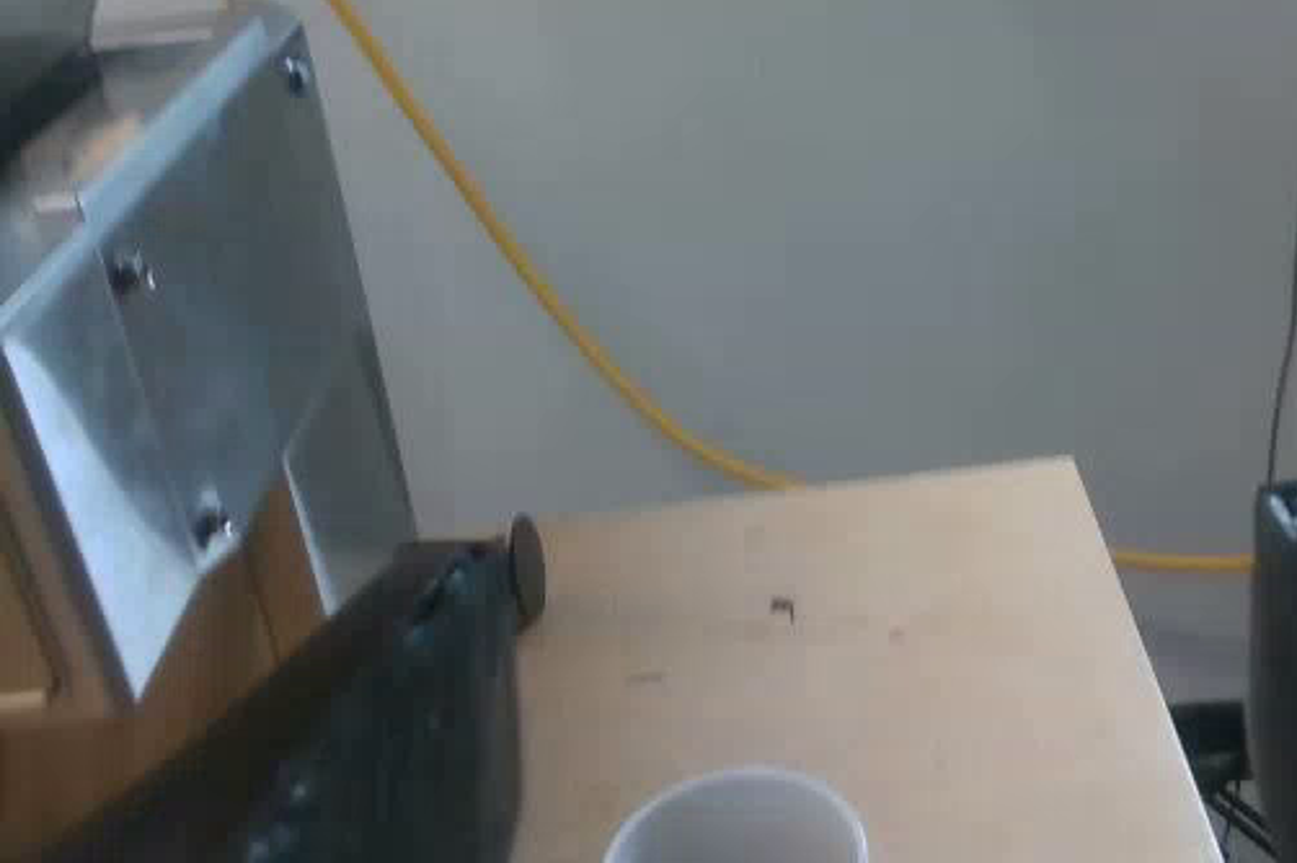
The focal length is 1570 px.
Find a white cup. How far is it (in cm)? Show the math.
Position in the image: (735, 817)
Opposite edges: (634, 815), (856, 815)
Apparent span = 856 − 634 = 222 px
Physical span ≈ 6.9 cm
Depth = focal length × physical span / apparent span = 1570 × 6.9 / 222 = 48.8 cm
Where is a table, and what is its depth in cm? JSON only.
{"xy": [905, 580], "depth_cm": 75.5}
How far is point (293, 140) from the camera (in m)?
0.517
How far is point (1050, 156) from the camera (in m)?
1.309
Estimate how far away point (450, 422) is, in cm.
135.2
